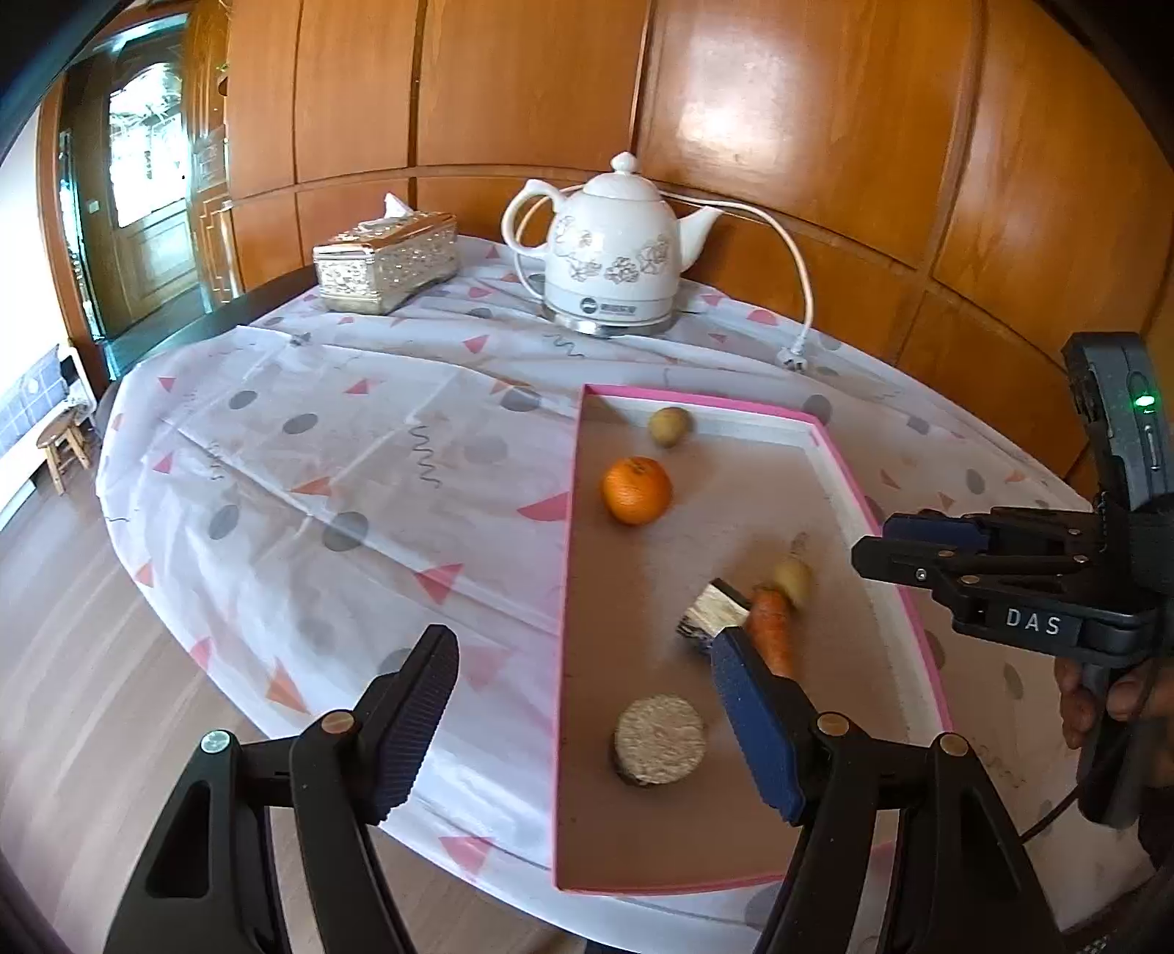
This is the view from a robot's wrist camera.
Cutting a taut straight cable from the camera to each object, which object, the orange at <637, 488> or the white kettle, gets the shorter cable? the orange
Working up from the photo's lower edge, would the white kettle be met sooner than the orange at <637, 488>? no
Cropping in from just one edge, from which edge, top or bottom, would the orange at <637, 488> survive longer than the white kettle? top
